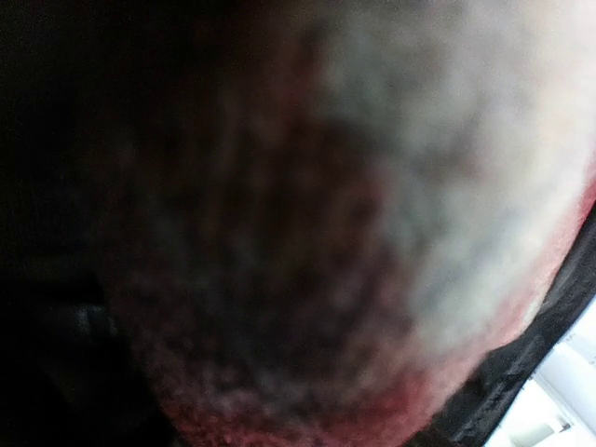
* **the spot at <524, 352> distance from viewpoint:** 7.2 inches
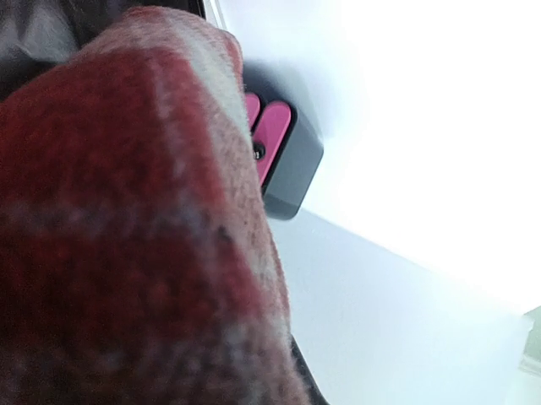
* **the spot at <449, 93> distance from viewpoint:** 13.4 inches
